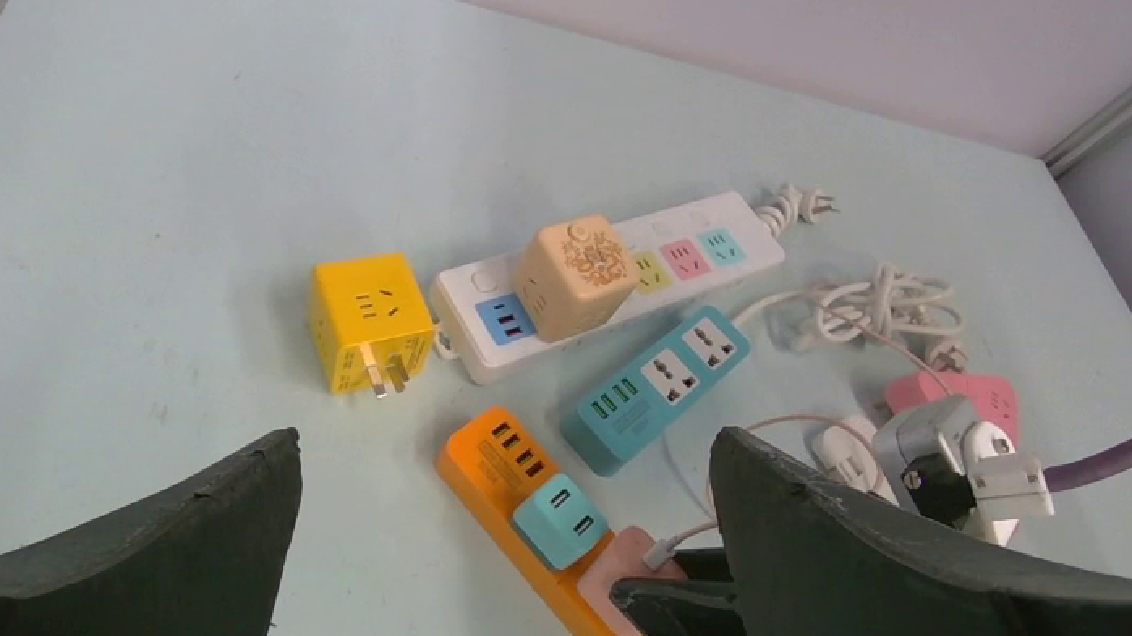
**Tell me the width of the yellow cube adapter at (x=371, y=321) in the real world.**
Around 73 millimeters, I'd say.

**What depth would a depth sensor at the camera report for the yellow cube adapter at (x=371, y=321)?**
Roughly 397 millimeters.

